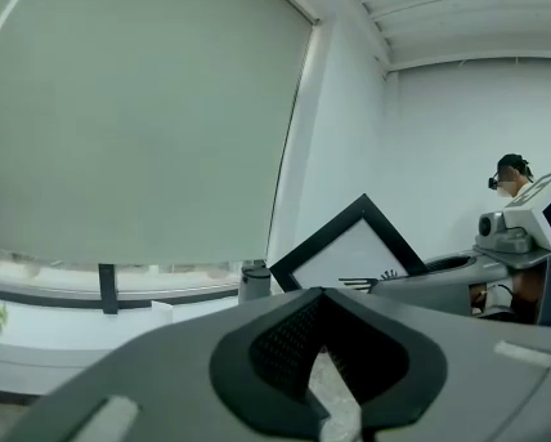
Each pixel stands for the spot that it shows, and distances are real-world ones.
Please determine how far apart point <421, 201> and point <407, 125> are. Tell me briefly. Between point <421, 201> and point <407, 125>, the distance is 0.84 metres.
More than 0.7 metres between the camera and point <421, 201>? yes
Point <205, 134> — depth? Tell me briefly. Looking through the camera, point <205, 134> is about 0.99 metres away.
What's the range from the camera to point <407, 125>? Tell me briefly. The depth of point <407, 125> is 1.56 metres.
